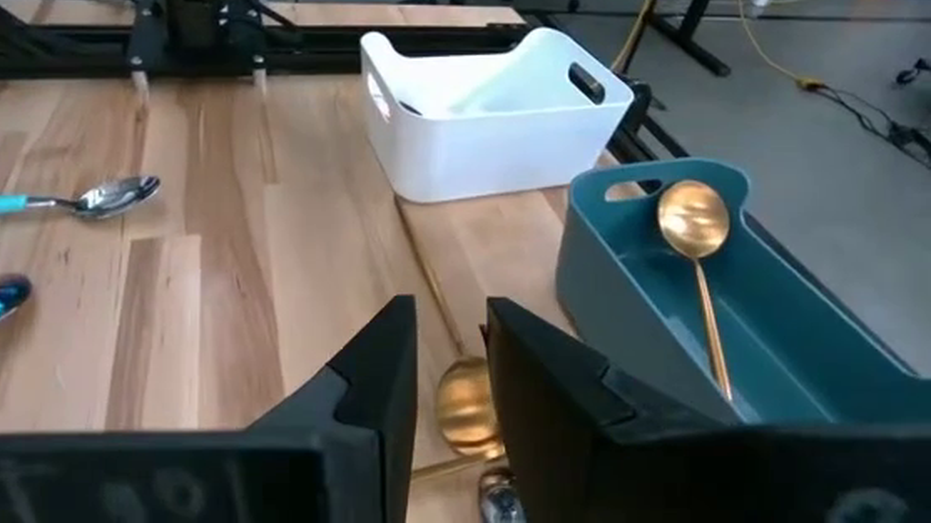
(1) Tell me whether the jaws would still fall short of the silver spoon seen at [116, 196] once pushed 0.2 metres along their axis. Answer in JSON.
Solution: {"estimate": true}
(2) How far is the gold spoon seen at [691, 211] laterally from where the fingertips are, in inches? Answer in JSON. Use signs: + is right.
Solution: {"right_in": 6.9}
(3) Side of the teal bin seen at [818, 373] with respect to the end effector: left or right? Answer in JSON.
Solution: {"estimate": "right"}
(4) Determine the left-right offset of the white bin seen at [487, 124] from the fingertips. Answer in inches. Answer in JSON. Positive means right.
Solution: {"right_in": 1.8}
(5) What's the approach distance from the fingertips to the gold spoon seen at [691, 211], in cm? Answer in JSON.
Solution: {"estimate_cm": 23.8}
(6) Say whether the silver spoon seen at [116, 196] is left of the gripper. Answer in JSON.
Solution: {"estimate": true}
